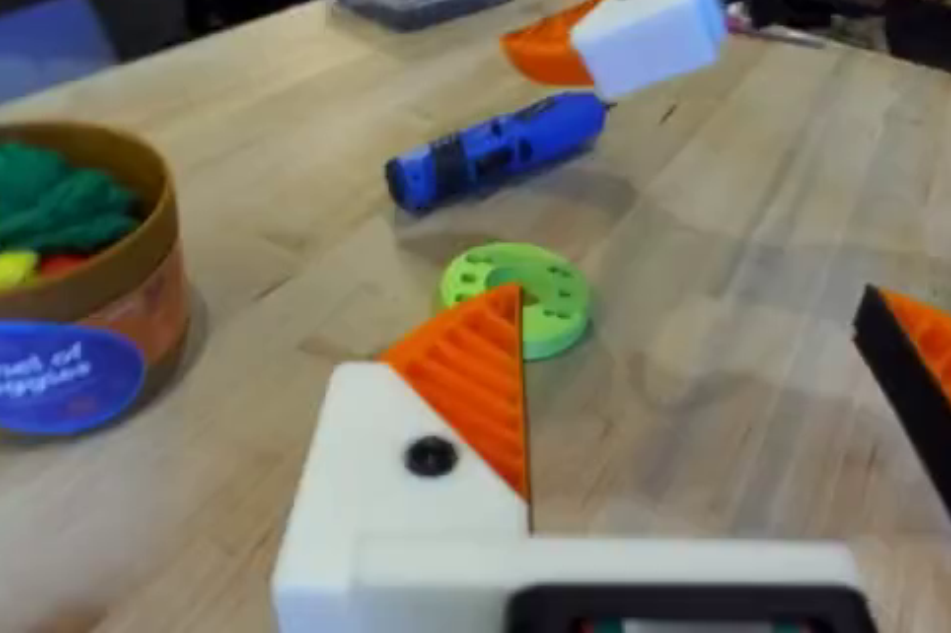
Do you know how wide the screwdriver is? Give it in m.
About 0.046 m.

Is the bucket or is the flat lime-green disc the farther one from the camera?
The flat lime-green disc.

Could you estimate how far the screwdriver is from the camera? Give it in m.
About 0.513 m.

